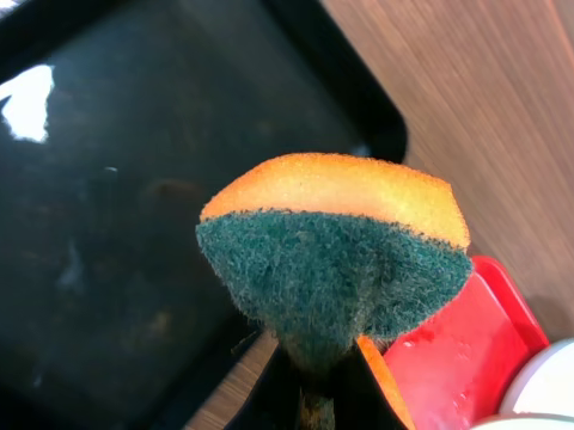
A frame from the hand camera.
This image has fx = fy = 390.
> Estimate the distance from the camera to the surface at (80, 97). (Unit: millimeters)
The distance between the lens and the surface at (80, 97) is 214 mm.
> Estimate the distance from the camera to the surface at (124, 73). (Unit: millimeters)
The distance between the lens and the surface at (124, 73) is 221 mm.
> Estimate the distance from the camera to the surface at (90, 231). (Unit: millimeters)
The distance between the lens and the surface at (90, 231) is 219 mm.
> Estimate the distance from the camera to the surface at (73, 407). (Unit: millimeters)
The distance between the lens and the surface at (73, 407) is 221 mm.
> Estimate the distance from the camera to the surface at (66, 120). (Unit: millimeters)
The distance between the lens and the surface at (66, 120) is 212 mm.
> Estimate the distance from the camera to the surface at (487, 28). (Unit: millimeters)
The distance between the lens and the surface at (487, 28) is 326 mm.
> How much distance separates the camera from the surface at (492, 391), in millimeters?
The surface at (492, 391) is at a depth of 351 mm.
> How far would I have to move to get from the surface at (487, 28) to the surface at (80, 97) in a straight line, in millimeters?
The straight-line distance between the surface at (487, 28) and the surface at (80, 97) is 323 mm.
